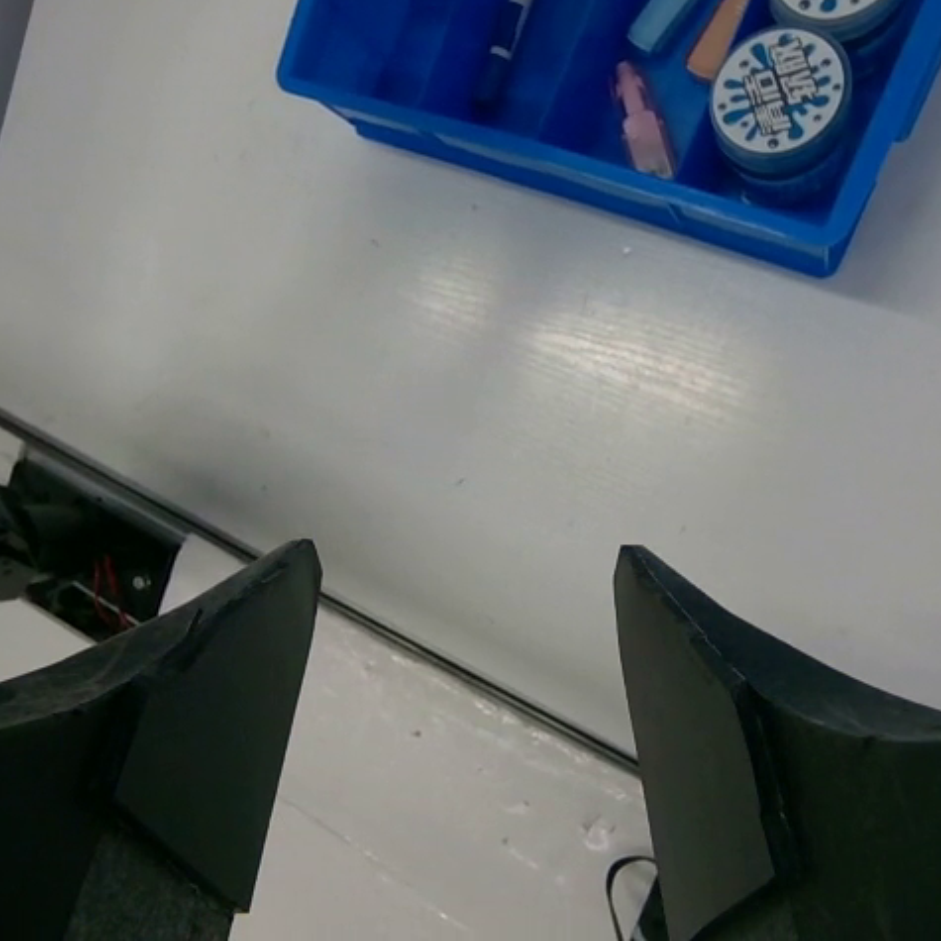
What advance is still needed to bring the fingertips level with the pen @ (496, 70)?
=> 41.8 cm
